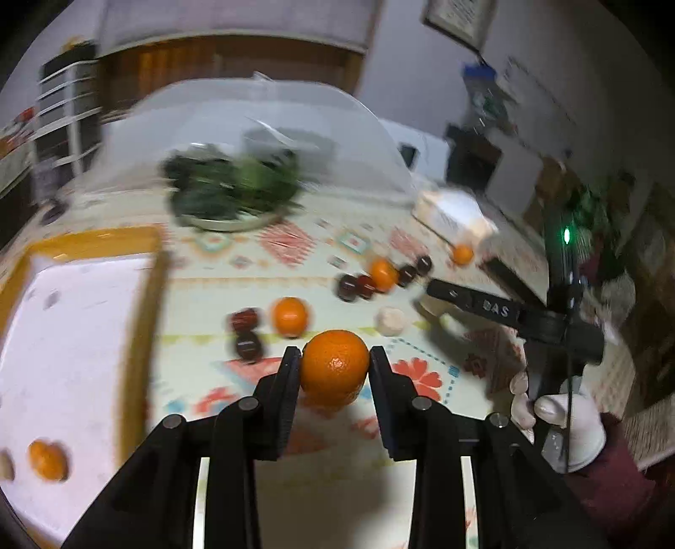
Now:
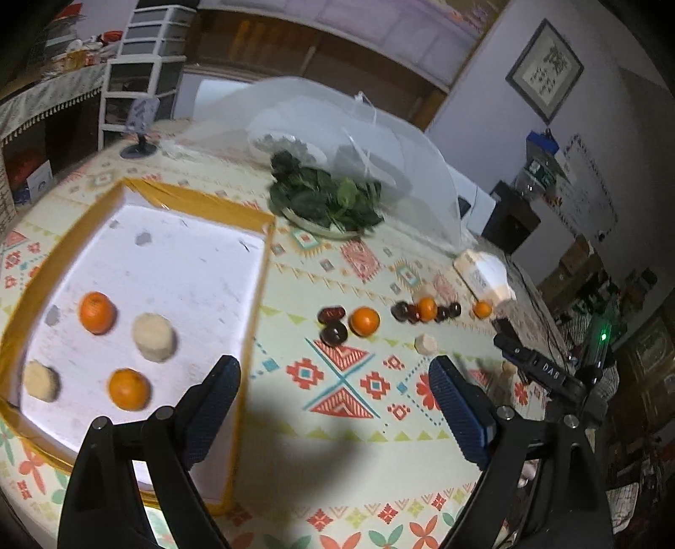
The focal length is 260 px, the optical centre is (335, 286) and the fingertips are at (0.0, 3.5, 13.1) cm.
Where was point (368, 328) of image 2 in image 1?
[294, 324]
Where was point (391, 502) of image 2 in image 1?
out of view
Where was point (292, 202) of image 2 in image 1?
[184, 204]
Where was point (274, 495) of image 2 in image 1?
out of view
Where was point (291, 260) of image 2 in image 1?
[195, 270]
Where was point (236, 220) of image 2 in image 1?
[129, 247]
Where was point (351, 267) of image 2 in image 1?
[273, 254]
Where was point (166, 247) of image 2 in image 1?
[68, 301]
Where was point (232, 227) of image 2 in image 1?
[127, 257]
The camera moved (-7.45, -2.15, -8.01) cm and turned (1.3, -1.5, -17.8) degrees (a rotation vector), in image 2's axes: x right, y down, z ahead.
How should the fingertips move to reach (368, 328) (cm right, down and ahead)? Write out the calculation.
In image 1: (294, 324)
Lens distortion: small
Corrected for the turn = (294, 324) rotated by (-1.3, 1.5, 17.8) degrees = (290, 316)
Shift in x = 290 - 368 = -78 px
Pixels from centre = 290 - 335 = -45 px
Depth = (focal length * move right - pixels from centre * move ahead) / shift = (260 * (-7.45) - (-45) * (-8.01)) / (-78) = (-1937 - 360.45) / (-78) = -2297.45 / (-78) = 29.5 cm
Right of the camera = (x - centre x) * depth / focal length = (368 - 335) * 29.5 / 260 = 3.7 cm
Down from the camera = (y - centre y) * depth / focal length = (328 - 286) * 29.5 / 260 = 4.8 cm
From the fingertips = (right, down, depth) - fingertips = (3.7, 4.8, 29.5) - (0.0, 3.5, 13.1) = (3.7, 1.3, 16.4) cm
Would closing now pinch that exact spot? no
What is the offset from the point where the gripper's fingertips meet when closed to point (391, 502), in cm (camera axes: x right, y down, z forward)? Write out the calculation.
In image 1: out of view, so can't triangulate
Depth by eye ~ 17.8 cm
Right of the camera ~ 5.3 cm
Down from the camera ~ 20.4 cm
From the fingertips = (right, down, depth) - fingertips = (5.3, 20.4, 17.8) - (0.0, 3.5, 13.1) = (5.3, 16.9, 4.7) cm
Would closing now pinch that exact spot? no
